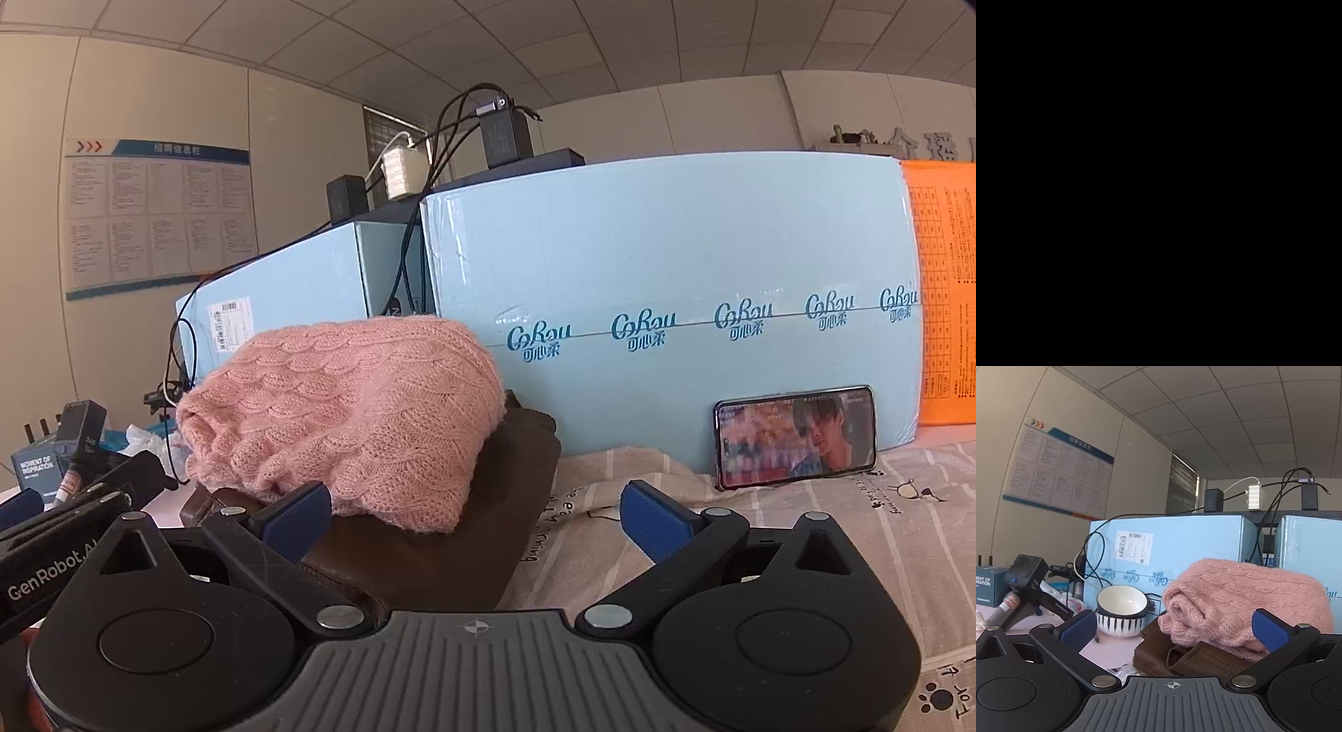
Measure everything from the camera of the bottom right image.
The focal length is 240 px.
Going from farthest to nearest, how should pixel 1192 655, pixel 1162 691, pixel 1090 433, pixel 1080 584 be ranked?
pixel 1090 433 → pixel 1080 584 → pixel 1192 655 → pixel 1162 691

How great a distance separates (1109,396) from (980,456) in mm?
1565

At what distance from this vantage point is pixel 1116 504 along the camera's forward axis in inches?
106.01

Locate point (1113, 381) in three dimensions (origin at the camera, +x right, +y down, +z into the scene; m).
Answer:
(-0.498, -1.724, 2.003)

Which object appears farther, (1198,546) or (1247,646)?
(1198,546)

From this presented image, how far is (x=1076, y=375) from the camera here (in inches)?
73.73

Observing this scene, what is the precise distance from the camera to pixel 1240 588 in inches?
10.82

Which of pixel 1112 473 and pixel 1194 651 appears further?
pixel 1112 473

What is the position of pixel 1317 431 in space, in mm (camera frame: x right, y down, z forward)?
(1893, -1449, 2174)

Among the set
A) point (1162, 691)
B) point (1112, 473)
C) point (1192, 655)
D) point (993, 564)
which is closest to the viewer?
point (1162, 691)

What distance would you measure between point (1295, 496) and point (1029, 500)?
390.9 centimetres

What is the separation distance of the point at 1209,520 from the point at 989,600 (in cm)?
59.1

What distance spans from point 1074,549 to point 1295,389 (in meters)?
2.694

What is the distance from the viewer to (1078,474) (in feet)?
7.273

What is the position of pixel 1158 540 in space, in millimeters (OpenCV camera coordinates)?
(-3, -21, 555)

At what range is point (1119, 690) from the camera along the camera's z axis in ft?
0.185

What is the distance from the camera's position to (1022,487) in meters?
1.731

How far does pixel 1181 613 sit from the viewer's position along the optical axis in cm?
25.1

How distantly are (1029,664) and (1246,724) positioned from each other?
0.066 m

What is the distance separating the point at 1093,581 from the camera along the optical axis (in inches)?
26.30

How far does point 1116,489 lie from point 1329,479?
3505 millimetres

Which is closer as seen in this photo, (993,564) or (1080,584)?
(1080,584)

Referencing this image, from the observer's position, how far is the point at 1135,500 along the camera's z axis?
9.726 feet
